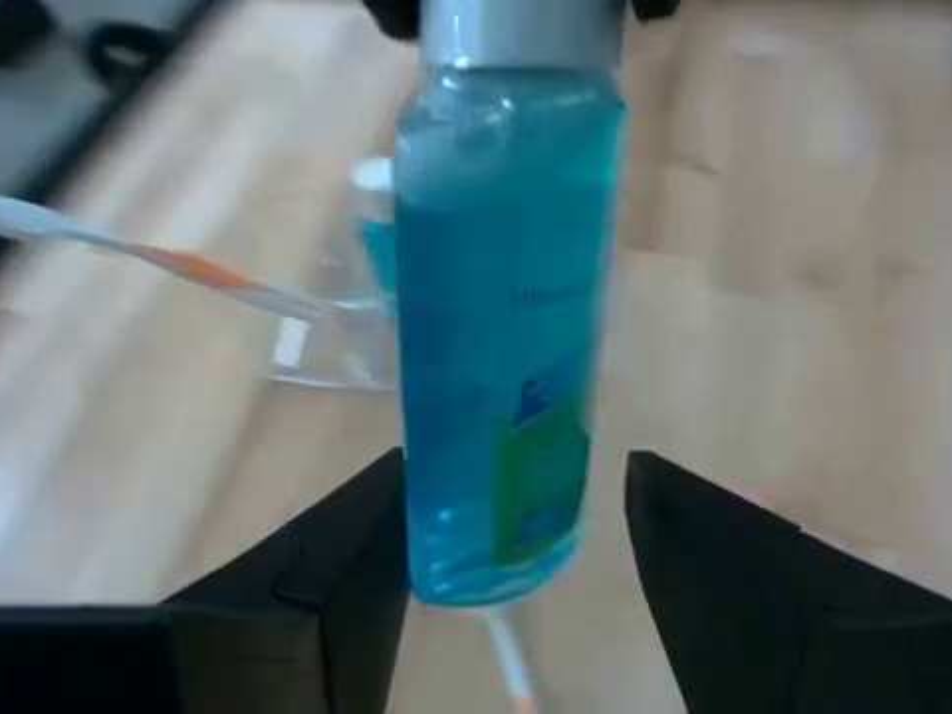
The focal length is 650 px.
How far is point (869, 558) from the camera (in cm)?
26.3
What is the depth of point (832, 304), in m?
0.331
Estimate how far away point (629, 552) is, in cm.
27.7
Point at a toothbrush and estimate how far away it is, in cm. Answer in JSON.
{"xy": [6, 217], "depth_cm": 21.8}
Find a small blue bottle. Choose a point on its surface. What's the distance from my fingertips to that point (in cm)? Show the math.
Where the fingertips would meet: pixel (523, 475), depth ≈ 11.0 cm
Small blue bottle: pixel (512, 118), depth ≈ 6.5 cm
Forward = object depth − fingertip depth = 6.5 − 11.0 = -4.5 cm
Right of the fingertips ≈ -0.5 cm
Down from the fingertips ≈ -4.4 cm
Total distance = √(forward² + right² + down²) = √((-4.5)² + (-0.5)² + (-4.4)²) = 6.3 cm
